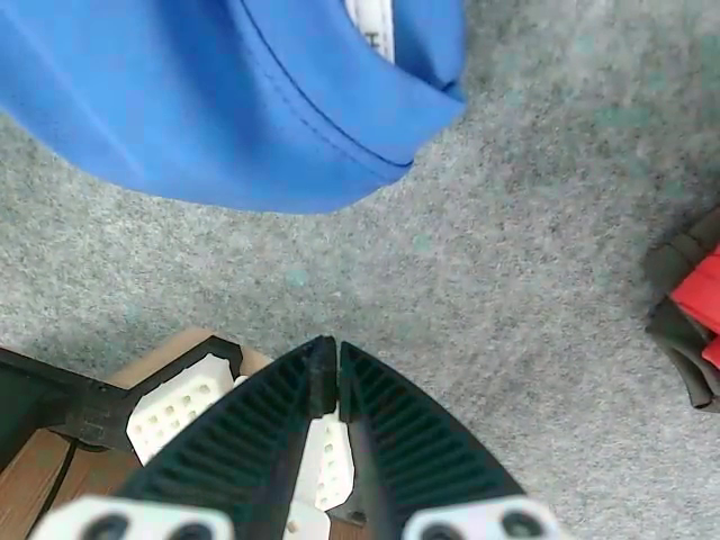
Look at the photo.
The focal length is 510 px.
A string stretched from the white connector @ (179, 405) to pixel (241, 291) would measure 60 millimetres.
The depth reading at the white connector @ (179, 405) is 223 millimetres.
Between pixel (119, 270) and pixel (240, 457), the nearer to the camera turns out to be pixel (240, 457).
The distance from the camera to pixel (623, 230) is 189 millimetres.
